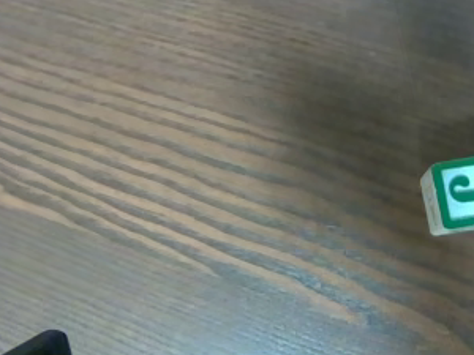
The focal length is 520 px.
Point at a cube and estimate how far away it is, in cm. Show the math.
Location: (462, 182)
Endpoints: (457, 159), (471, 229)
Size in the image = √((471 - 457)² + (229 - 159)²) = 71 px
True size ≈ 3.1 cm
Depth = focal length × true size / size in the image = 520 × 3.1 / 71 = 22.7 cm
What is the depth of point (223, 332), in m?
0.252
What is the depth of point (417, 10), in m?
0.276
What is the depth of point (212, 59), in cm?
28.0
